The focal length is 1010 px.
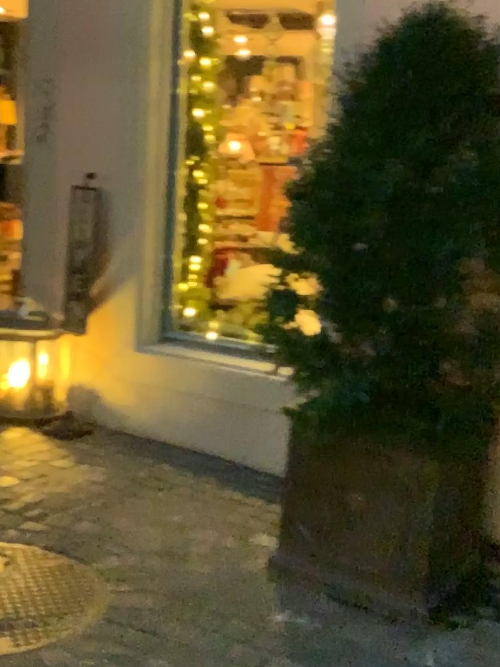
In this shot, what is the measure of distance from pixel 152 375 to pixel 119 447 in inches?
13.6

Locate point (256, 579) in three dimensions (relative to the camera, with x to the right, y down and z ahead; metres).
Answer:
(0.02, 0.76, 3.22)

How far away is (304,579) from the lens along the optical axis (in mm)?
3231

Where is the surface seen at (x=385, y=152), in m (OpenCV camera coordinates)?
(0.38, -0.51, 2.81)

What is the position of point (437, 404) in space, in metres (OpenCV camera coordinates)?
(0.52, 0.19, 2.83)

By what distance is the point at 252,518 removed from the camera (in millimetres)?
3698

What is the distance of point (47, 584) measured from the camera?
3042mm

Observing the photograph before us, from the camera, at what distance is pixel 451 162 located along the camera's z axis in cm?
287

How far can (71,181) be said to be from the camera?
460 centimetres

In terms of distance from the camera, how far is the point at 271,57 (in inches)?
169

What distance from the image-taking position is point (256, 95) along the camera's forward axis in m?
4.33

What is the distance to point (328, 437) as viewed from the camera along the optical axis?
309cm

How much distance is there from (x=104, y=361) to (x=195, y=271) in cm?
58

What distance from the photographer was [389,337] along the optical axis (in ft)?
9.11
